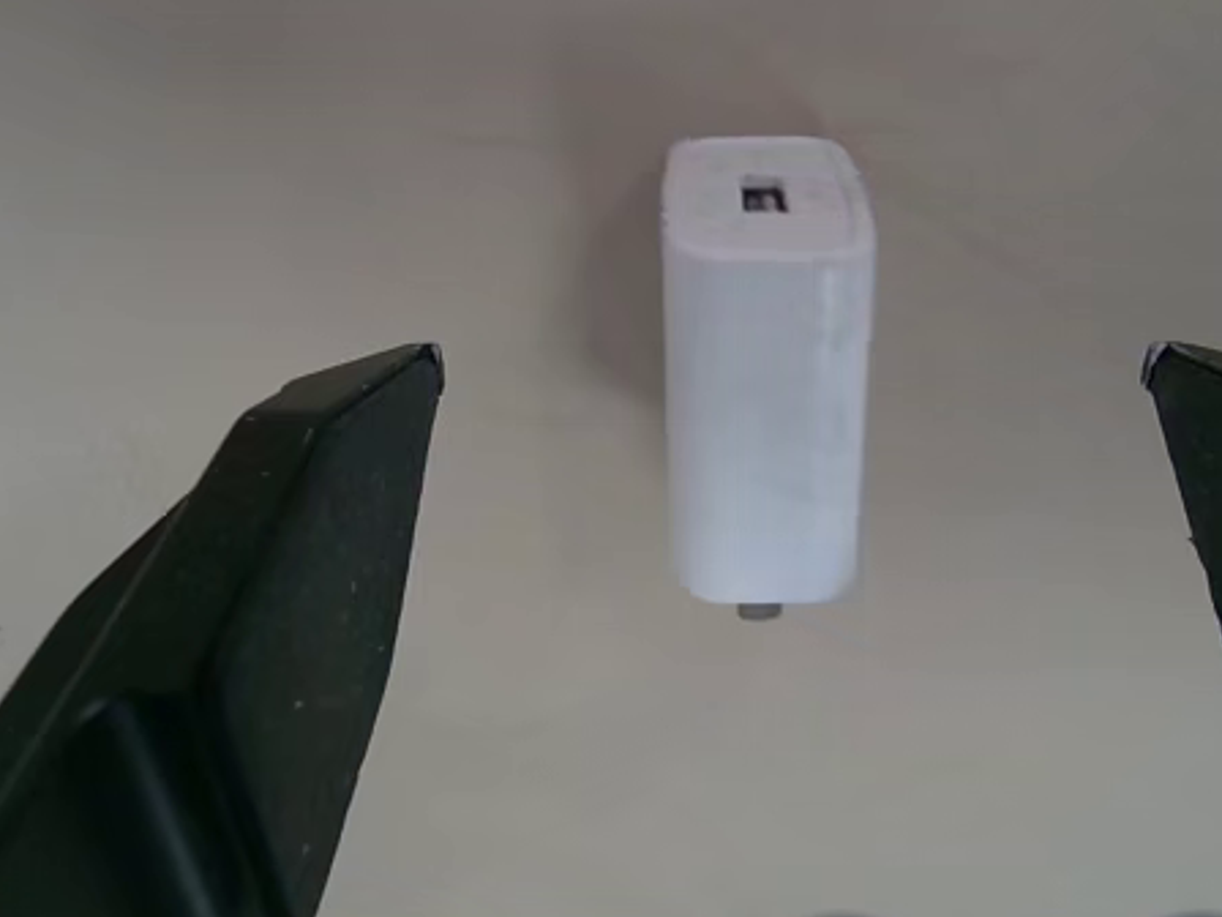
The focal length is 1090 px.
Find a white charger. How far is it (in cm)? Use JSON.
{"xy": [765, 364], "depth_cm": 11.7}
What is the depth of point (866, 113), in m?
0.14
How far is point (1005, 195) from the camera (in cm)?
14.5
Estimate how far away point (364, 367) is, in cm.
9.4
